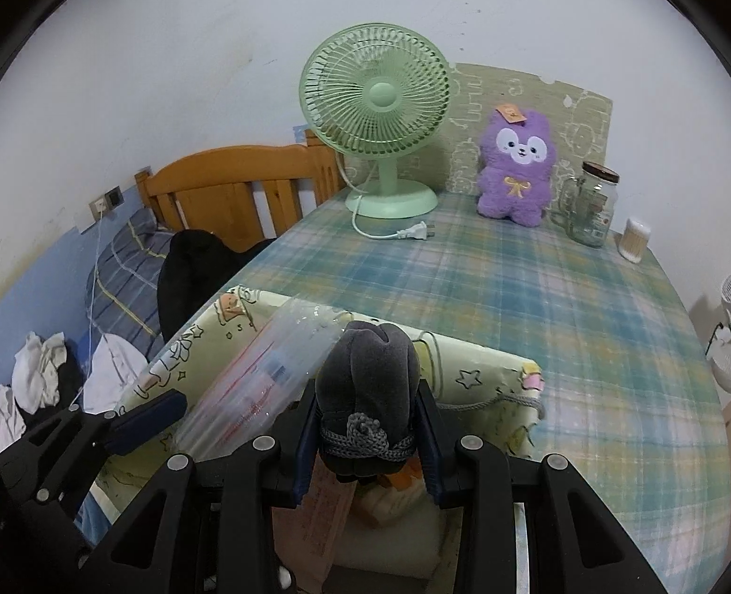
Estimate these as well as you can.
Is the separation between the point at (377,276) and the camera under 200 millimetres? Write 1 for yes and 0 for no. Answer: 0
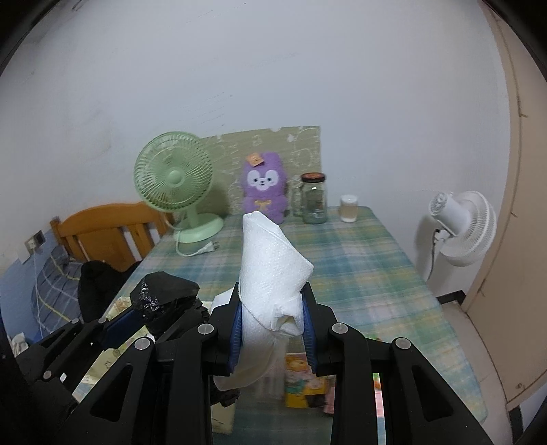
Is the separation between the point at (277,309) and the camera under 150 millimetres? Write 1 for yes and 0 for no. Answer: 1
